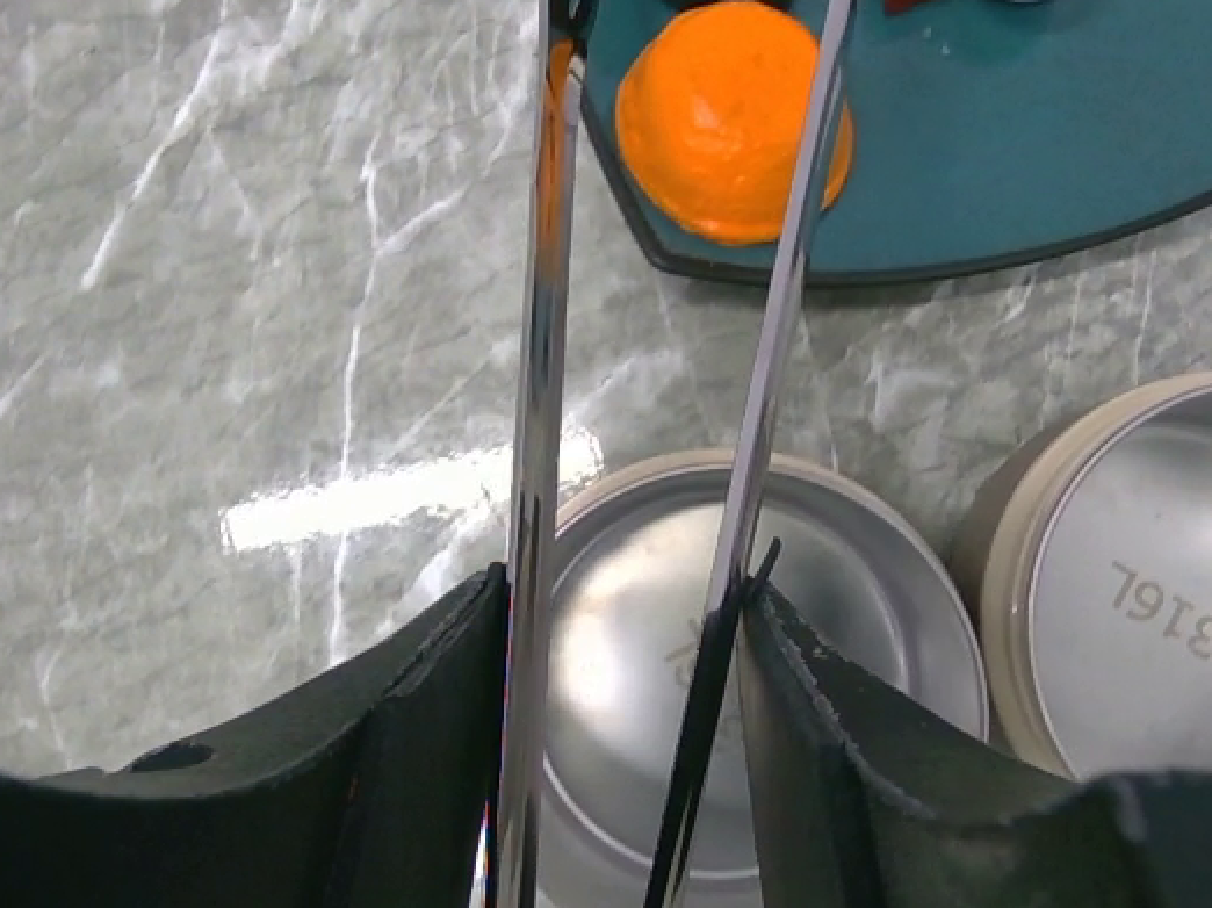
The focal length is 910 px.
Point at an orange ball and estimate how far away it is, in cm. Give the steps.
Pixel: (709, 119)
Endpoints: (685, 228), (733, 1)
Size in the image = sqrt((733 - 685)^2 + (228 - 1)^2) = 232 px
Real size ≈ 5.5 cm
Distance from the camera = focal length * real size / size in the image = 910 * 5.5 / 232 = 21.6 cm
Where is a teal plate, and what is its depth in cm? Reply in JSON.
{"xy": [1080, 145], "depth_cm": 24.0}
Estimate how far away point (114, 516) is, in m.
0.250
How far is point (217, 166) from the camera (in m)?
0.255
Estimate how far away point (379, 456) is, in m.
0.250
